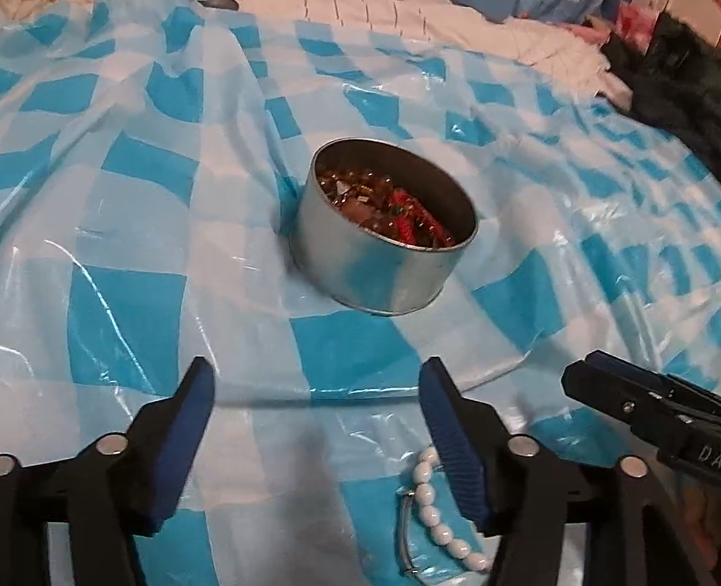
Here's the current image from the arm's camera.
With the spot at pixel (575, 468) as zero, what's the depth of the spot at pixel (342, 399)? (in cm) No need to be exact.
Around 10 centimetres, I think.

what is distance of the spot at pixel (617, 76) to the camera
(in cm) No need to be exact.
The spot at pixel (617, 76) sits about 81 centimetres away.

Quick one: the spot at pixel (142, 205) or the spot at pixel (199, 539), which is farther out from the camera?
I think the spot at pixel (142, 205).

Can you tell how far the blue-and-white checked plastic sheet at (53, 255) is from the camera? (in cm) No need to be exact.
14 centimetres, roughly.

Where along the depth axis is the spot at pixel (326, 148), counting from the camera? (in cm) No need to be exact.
About 22 centimetres.

